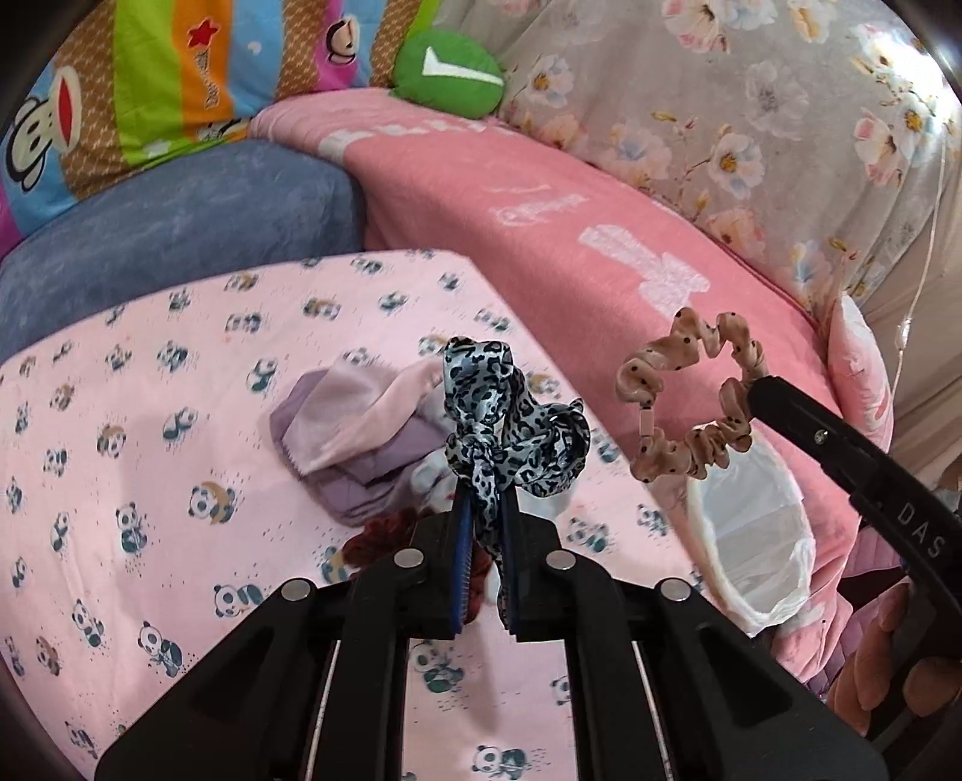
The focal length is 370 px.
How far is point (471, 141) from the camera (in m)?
0.665
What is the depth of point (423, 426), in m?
0.227
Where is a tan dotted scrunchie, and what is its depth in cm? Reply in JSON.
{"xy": [639, 383], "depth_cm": 13.5}
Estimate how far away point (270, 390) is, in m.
0.246
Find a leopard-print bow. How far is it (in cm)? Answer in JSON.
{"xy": [539, 449], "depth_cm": 11.3}
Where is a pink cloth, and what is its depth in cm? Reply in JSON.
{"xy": [596, 267], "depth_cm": 43.9}
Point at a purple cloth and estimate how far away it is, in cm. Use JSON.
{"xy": [365, 486], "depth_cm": 21.0}
